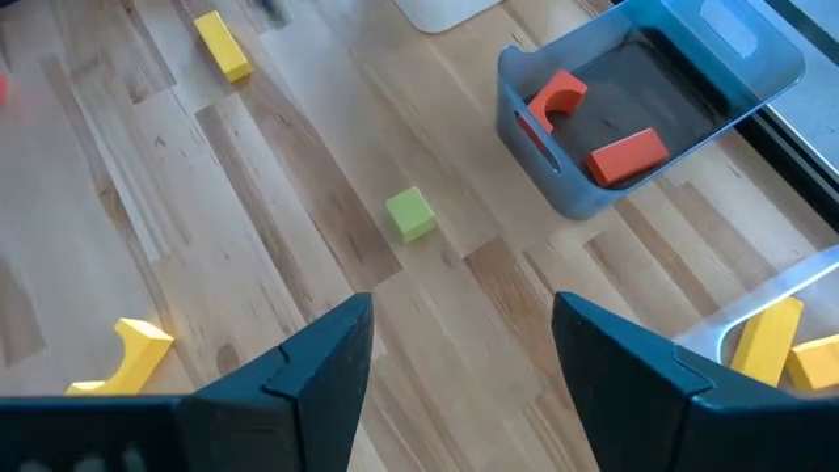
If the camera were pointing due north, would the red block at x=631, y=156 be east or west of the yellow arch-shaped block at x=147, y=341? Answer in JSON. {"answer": "east"}
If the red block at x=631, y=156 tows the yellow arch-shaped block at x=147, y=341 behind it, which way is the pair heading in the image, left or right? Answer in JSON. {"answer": "right"}
